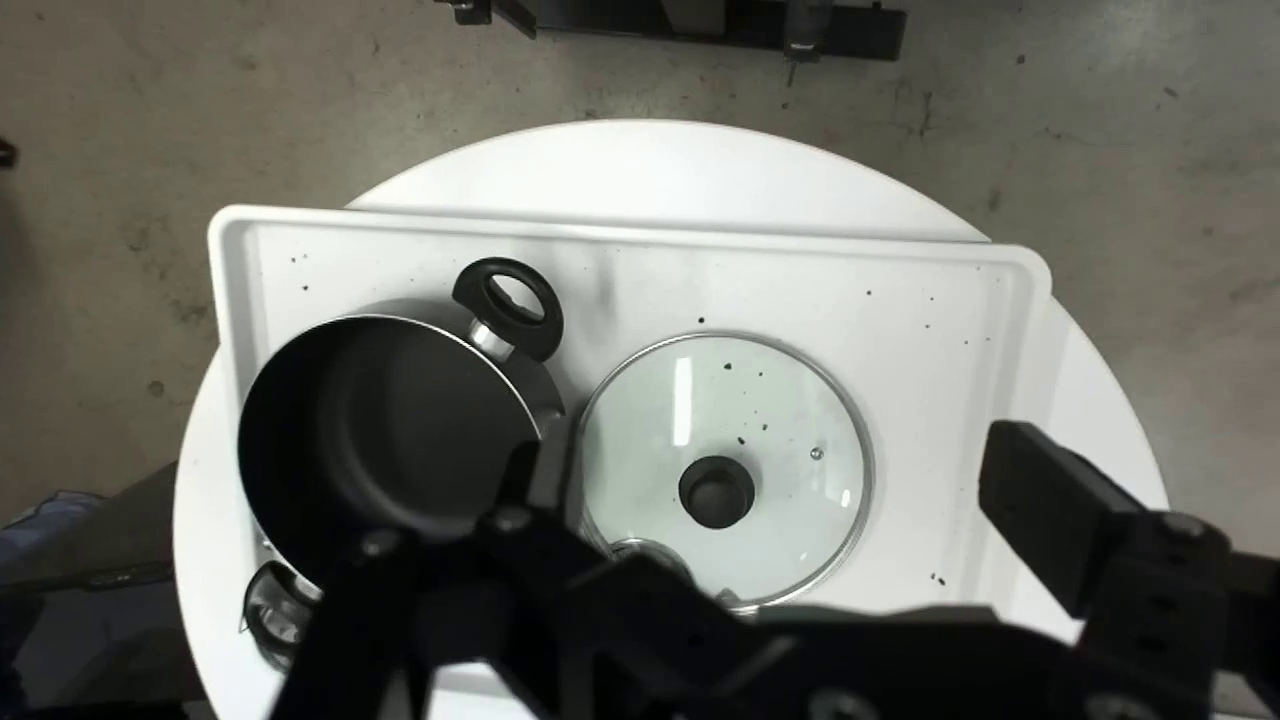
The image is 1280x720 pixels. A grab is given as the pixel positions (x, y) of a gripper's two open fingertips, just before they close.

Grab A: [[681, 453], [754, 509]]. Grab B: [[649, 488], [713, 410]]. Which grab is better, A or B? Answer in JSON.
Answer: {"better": "A", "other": "misses"}

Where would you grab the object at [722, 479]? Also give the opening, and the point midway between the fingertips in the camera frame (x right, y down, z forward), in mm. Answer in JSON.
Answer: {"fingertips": [[668, 474], [766, 488]], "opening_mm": 79, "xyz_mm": [61, 96, 590]}

